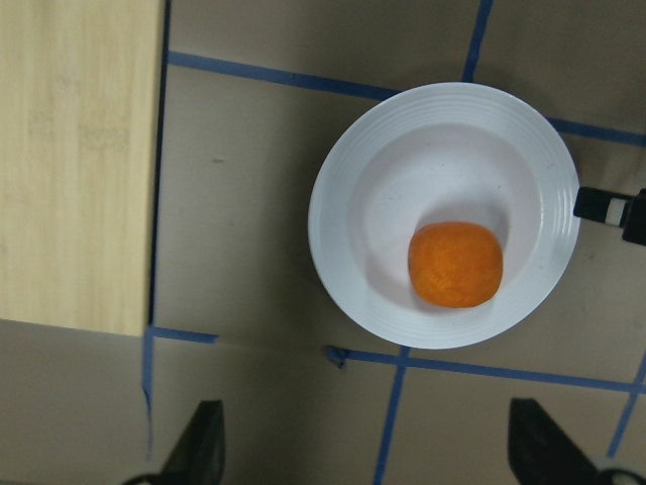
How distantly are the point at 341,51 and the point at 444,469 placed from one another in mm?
426

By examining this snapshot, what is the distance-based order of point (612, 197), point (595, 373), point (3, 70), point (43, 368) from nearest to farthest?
point (612, 197) < point (3, 70) < point (43, 368) < point (595, 373)

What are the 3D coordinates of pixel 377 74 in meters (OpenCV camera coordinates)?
(0.041, -0.135, 0.372)

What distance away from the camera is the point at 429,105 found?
349mm

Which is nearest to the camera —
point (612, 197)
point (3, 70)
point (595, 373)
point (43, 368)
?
point (612, 197)

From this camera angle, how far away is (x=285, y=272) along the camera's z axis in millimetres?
419

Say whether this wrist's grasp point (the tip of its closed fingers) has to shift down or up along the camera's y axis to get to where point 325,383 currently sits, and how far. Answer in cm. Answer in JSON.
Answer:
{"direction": "down", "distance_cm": 7.8}

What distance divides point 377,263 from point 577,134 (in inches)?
7.93

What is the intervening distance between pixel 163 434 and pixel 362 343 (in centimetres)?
21.9

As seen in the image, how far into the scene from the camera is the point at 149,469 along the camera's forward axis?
18.75 inches

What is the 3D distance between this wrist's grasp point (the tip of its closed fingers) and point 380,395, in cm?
32.0

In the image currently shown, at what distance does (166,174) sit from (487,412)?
1.266 feet

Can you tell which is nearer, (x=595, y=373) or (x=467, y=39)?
(x=467, y=39)

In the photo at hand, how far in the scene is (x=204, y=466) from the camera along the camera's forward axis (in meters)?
0.12

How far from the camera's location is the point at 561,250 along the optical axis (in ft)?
1.29

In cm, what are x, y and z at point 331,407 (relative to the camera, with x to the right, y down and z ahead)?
(0.6, 16.2, 46.5)

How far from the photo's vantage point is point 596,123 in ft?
1.29

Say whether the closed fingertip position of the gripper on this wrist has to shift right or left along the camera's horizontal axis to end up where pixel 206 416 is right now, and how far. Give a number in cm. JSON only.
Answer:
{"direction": "left", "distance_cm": 4.7}

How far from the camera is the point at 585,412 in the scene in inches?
19.06

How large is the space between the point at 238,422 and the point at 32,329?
209mm

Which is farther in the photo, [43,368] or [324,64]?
[43,368]

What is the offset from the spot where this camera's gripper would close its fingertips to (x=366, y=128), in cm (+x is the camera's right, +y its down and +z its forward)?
(1.8, -14.4, 19.0)

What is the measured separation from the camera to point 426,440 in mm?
483

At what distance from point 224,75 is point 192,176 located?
0.279ft

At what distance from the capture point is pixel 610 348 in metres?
0.46

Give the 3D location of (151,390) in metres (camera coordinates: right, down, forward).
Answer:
(-0.166, 0.140, 0.448)

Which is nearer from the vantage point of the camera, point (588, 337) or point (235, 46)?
point (235, 46)
